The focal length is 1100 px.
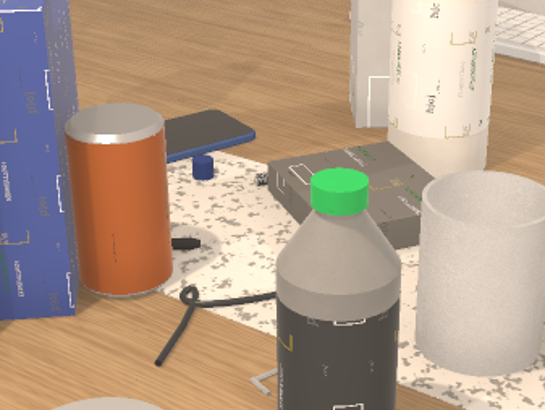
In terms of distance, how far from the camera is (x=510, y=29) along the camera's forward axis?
126.3 centimetres

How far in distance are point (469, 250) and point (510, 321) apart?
0.056 metres

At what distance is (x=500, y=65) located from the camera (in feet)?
3.943

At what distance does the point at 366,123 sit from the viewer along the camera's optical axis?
3.411 feet

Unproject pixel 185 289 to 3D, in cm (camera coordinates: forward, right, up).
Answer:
(76.6, -6.0, -5.8)

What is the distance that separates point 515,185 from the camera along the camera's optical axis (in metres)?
0.695

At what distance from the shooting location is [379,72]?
3.337 feet

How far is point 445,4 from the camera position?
86.4 centimetres

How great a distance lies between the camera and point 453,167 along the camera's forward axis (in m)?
0.927

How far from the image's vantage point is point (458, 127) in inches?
35.86

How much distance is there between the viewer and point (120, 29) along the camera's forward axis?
1332 millimetres

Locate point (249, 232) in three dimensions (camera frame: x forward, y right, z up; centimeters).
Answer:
(85.2, -1.7, -2.1)

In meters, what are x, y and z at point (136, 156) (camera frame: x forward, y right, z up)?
(0.720, -0.088, 0.032)

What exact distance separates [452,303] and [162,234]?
0.213 metres

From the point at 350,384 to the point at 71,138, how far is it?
26.4cm
